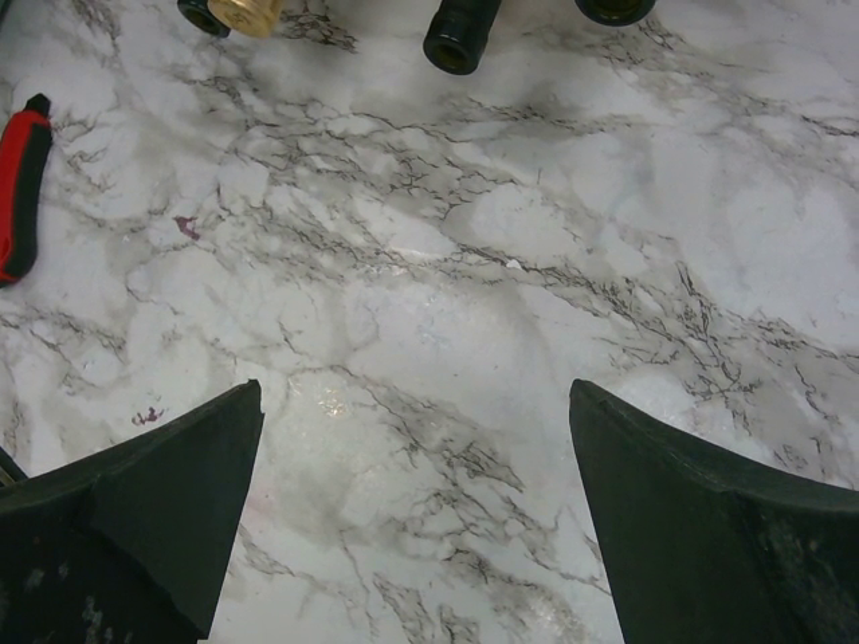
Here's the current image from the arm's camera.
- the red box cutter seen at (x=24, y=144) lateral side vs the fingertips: left
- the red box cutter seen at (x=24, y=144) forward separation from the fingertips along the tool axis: 28.0 centimetres
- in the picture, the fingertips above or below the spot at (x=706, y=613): above
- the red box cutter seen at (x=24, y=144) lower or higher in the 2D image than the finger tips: higher
